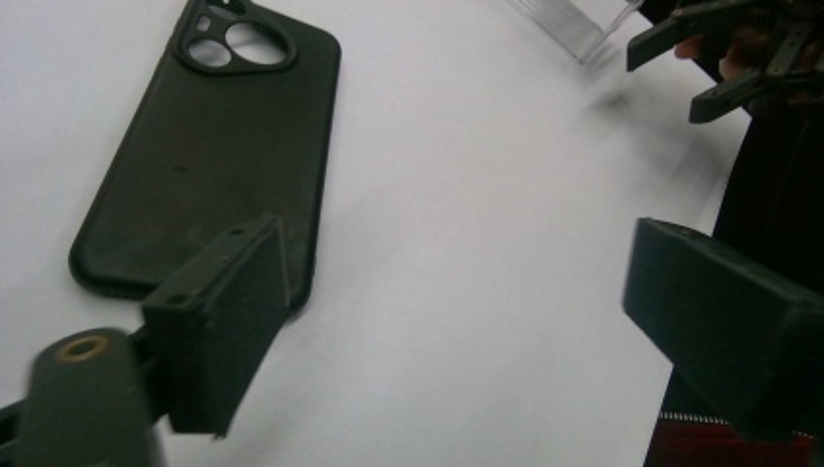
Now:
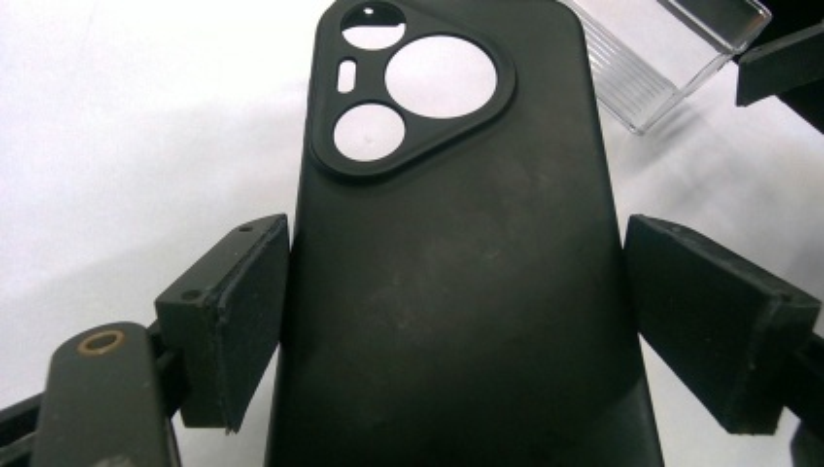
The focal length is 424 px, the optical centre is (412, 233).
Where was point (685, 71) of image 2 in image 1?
[607, 15]
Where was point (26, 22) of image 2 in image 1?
out of view
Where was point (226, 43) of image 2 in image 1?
out of view
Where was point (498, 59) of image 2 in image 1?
moved
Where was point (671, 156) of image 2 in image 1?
[603, 80]
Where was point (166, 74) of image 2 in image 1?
out of view
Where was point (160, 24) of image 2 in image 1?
out of view
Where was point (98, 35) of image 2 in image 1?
out of view
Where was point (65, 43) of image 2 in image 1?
out of view
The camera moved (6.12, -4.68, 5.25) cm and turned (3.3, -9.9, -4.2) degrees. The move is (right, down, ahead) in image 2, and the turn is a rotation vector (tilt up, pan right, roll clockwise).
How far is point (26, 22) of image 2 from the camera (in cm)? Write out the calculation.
Match in image 1: out of view, so can't triangulate
Depth by eye ≈ 18.6 cm
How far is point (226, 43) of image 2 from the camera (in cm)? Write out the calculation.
Match in image 1: out of view, so can't triangulate
Depth by eye ≈ 21.7 cm
